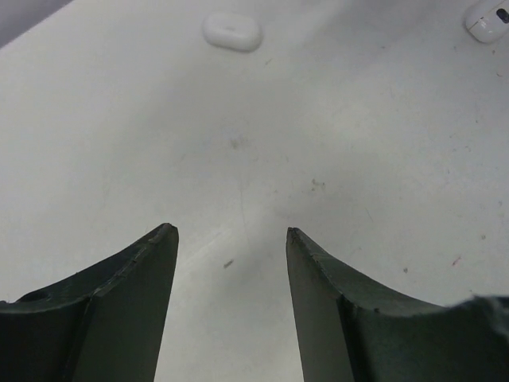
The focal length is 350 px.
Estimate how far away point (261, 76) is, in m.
0.392
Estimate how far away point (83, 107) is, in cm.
38.1
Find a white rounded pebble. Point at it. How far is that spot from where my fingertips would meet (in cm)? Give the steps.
Where the fingertips would meet: pixel (229, 234), depth: about 14.9 cm
White rounded pebble: pixel (232, 32), depth: about 38.0 cm
Forward = object depth - fingertip depth = 38.0 - 14.9 = 23.1 cm
Right of the fingertips: about -0.5 cm
Down from the fingertips: about -19.8 cm
Distance = sqrt(forward^2 + right^2 + down^2) = sqrt(23.1^2 + (-0.5)^2 + (-19.8)^2) = 30.4 cm
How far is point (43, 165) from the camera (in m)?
0.370
